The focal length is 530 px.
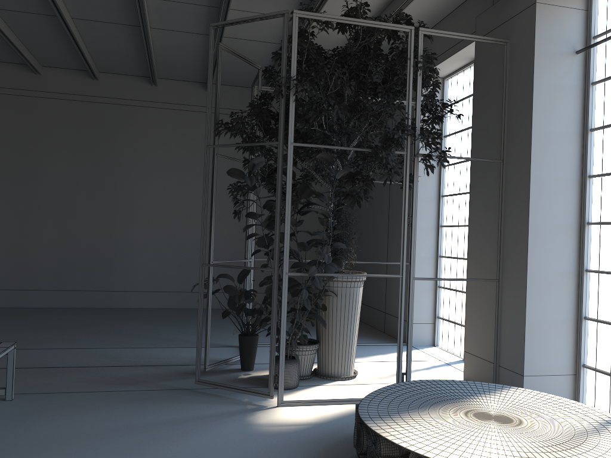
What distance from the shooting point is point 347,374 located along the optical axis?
549 centimetres

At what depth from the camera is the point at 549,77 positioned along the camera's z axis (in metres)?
4.71

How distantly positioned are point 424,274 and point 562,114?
10.4ft

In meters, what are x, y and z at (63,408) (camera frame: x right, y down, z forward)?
(-1.95, 1.45, 4.27)

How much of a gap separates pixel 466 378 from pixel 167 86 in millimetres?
7499

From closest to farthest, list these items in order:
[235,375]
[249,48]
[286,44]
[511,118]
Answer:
[286,44] < [511,118] < [235,375] < [249,48]

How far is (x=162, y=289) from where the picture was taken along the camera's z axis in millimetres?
9948

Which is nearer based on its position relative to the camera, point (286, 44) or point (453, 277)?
point (286, 44)

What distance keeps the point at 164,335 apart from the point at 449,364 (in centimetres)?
384

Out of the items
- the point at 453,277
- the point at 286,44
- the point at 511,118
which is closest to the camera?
the point at 286,44

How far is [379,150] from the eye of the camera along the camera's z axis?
4.63 meters

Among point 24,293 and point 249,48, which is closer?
point 249,48

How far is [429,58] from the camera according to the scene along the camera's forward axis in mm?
4787

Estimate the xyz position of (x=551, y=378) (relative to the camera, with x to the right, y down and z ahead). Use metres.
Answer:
(2.18, 1.33, 4.70)

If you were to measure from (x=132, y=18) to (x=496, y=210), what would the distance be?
5.39 meters

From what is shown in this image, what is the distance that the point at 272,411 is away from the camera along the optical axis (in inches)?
172

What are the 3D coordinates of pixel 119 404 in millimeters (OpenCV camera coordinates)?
(-1553, 1463, 4422)

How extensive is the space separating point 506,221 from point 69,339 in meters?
5.52

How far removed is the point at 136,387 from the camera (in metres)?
4.89

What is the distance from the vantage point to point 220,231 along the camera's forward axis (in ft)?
33.5

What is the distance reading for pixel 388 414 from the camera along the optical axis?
3321mm

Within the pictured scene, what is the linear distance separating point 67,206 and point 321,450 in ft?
25.1

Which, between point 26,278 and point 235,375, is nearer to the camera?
point 235,375
